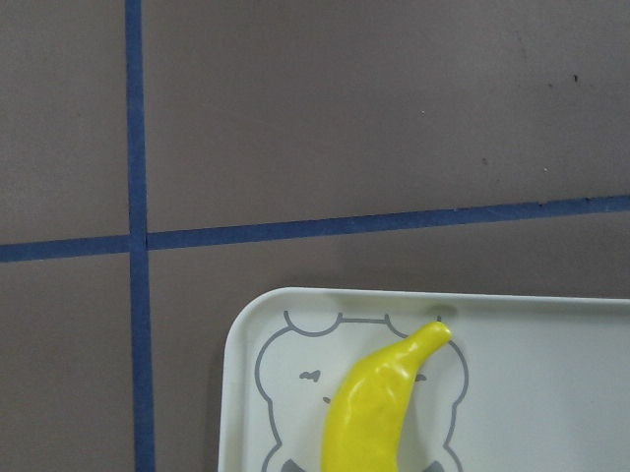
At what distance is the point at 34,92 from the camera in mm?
269

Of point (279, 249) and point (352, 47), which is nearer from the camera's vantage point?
point (279, 249)

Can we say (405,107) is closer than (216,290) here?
No

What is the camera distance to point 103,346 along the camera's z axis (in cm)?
24.0

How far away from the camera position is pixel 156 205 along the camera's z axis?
0.26m

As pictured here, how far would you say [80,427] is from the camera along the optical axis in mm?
231

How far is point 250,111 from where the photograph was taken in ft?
0.91

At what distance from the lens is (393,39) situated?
29.4 cm

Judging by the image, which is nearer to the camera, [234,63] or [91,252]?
[91,252]

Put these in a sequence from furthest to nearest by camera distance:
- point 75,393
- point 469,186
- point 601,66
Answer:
point 601,66, point 469,186, point 75,393

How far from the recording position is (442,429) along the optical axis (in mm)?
241

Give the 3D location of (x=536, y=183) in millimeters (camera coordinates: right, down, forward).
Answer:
(135, -34, 279)

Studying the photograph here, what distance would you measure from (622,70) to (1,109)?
1.279ft

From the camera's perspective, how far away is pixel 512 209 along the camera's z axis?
274mm

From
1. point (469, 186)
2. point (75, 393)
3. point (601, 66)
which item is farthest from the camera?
point (601, 66)

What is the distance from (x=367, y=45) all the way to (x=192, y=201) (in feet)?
0.49

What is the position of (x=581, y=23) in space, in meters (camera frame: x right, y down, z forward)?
(0.180, -0.146, 0.308)

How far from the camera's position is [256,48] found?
286 millimetres

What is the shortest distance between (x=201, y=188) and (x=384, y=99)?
0.408 ft

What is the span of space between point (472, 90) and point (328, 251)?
0.14 metres

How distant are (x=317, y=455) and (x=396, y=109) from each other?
203 mm

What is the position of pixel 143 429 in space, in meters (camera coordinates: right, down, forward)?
(-0.088, 0.097, 0.232)

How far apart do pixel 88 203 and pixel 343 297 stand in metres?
0.15
